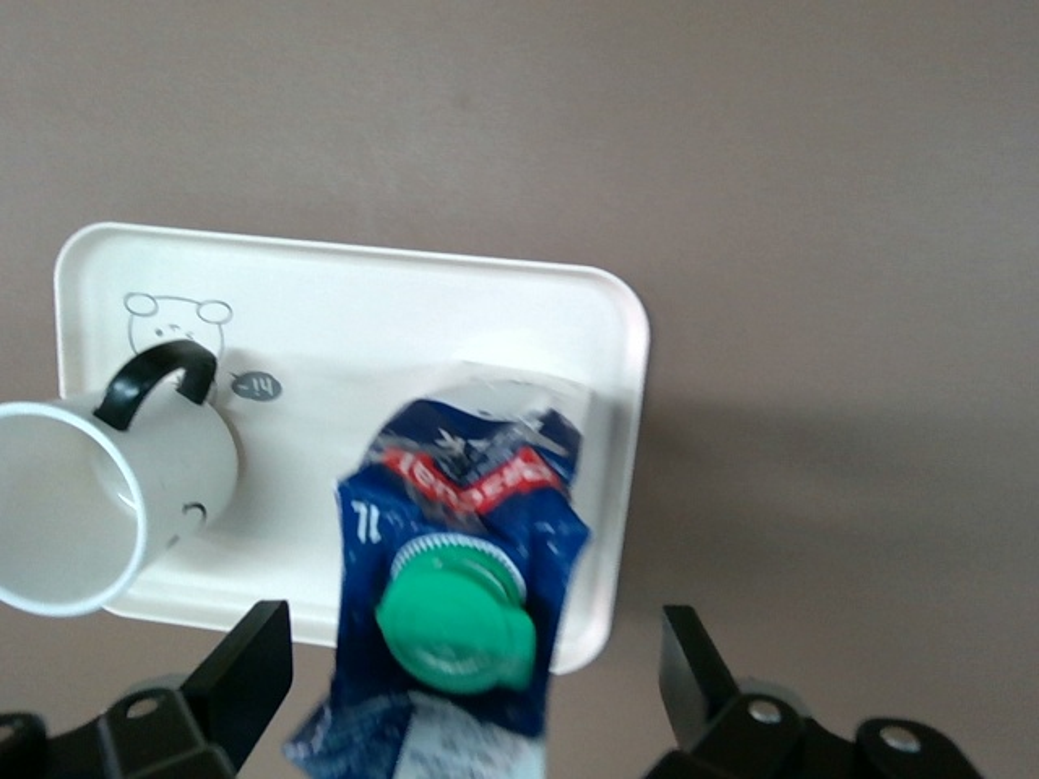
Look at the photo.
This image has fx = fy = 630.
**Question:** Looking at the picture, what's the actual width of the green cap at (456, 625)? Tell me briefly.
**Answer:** A grasp on the green cap at (456, 625) requires a jaw opening of about 3.4 centimeters.

